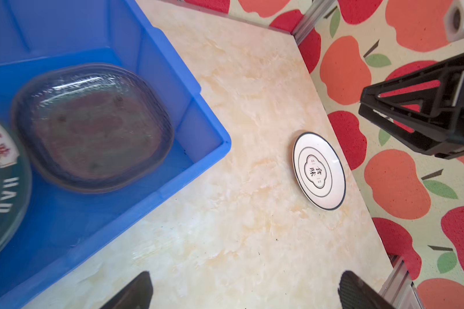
Relative to my fingers, the plate at column 317, row 164 is on my right.
The TCP must translate sideways to align with the blue plastic bin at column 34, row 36, by 0.239 m to the left.
Depth-wise, along the approach, the blue plastic bin lies in front of the fingers by 0.201 m.
